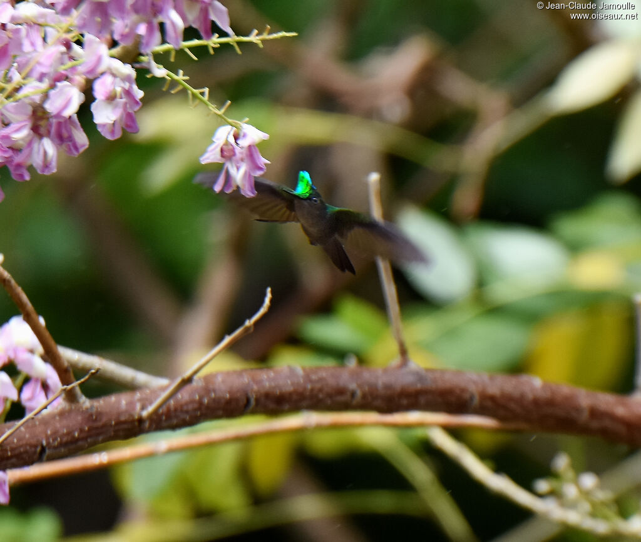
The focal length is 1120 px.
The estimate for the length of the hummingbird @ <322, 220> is 110 mm.
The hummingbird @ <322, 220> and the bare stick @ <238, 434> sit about 182 mm from each other.
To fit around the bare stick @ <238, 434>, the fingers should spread 7 mm.
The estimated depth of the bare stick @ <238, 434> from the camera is 633 mm.
